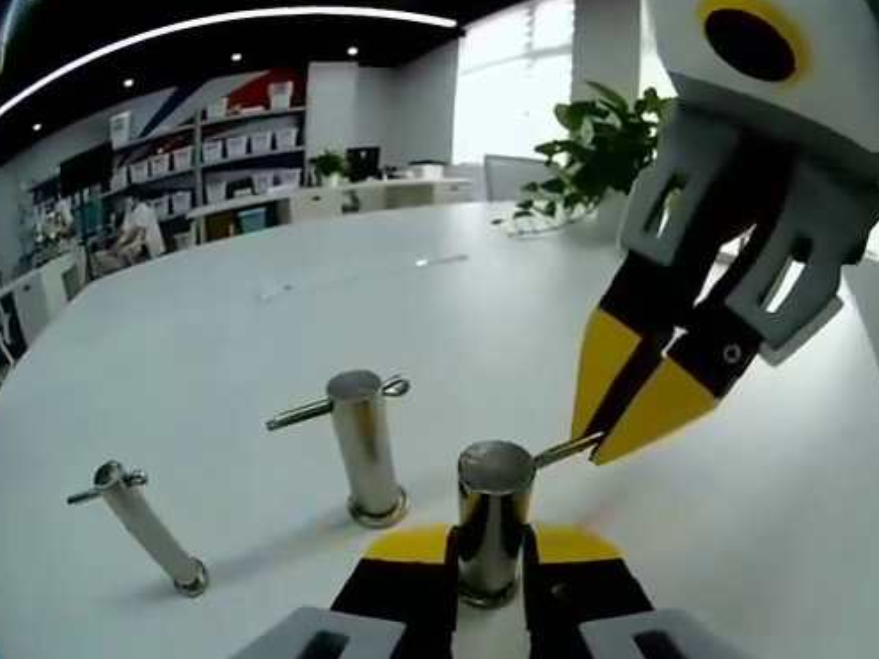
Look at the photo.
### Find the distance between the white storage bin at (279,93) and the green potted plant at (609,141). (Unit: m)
5.052 metres.

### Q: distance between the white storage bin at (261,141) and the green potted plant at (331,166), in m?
2.050 metres.

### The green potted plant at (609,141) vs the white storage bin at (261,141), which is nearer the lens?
The green potted plant.

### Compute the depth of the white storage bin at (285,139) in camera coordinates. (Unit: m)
3.773 metres.

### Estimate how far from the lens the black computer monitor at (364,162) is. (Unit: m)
3.208 metres.

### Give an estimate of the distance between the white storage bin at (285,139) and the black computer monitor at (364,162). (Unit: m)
1.783 metres.

